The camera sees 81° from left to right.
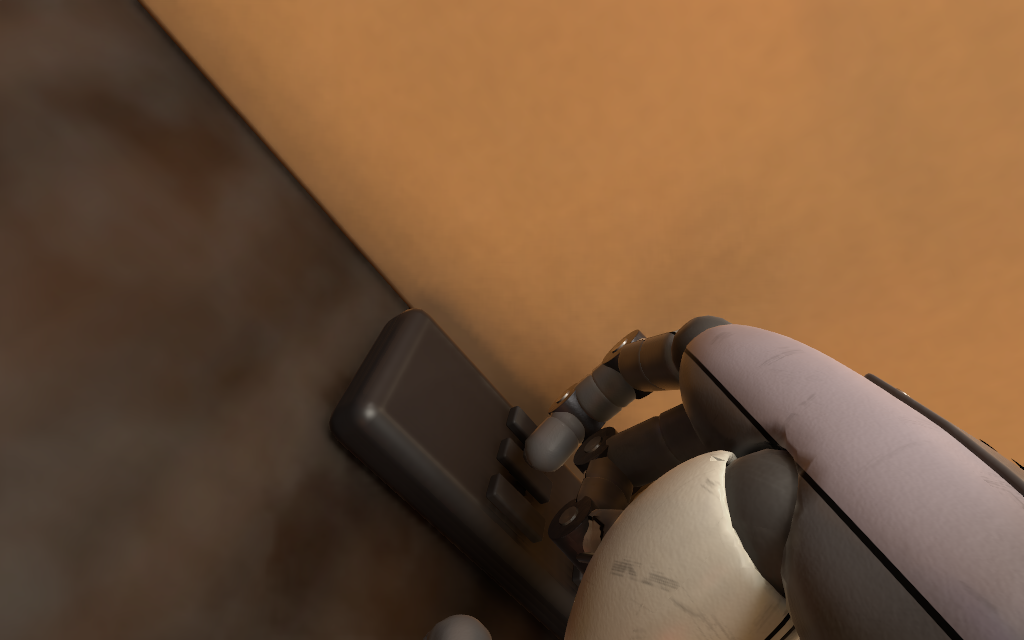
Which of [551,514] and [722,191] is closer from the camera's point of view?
[722,191]

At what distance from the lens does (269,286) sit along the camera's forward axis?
6.45 inches

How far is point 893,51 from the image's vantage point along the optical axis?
13.3 centimetres

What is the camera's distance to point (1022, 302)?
15.8 cm

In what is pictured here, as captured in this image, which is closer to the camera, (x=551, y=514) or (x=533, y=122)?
(x=533, y=122)

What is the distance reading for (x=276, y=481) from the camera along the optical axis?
143 mm

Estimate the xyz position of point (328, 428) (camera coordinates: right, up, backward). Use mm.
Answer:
(-49, -29, -161)

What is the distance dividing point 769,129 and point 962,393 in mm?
102

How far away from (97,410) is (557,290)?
0.121 m

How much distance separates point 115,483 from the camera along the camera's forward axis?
116mm

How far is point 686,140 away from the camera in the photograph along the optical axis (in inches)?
6.04

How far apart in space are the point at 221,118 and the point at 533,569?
159 millimetres

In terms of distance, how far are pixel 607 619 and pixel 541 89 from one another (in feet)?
0.404

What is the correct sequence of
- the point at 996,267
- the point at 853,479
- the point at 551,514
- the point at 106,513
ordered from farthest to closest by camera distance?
the point at 551,514
the point at 996,267
the point at 106,513
the point at 853,479

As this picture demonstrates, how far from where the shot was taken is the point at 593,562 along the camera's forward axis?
8.7 centimetres

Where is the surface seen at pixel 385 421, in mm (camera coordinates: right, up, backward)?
(-32, -26, -154)

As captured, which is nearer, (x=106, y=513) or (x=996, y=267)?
(x=106, y=513)

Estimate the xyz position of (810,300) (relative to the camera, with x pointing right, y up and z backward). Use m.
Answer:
(0.084, 0.006, -0.171)

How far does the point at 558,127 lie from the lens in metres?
0.159

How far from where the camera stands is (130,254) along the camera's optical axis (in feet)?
0.447

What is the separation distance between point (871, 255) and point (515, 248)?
0.317 ft

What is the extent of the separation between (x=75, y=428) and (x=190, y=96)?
0.325 feet

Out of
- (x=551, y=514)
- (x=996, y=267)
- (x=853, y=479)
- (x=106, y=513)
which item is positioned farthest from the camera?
(x=551, y=514)
